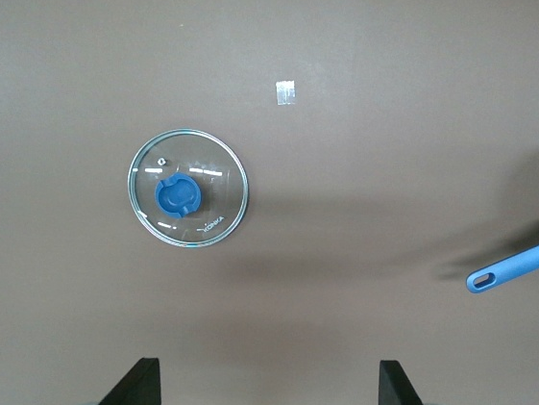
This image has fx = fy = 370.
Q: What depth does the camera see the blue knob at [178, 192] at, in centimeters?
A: Roughly 49.4 centimeters.
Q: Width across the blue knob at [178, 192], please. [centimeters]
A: My estimate is 5.8 centimeters.
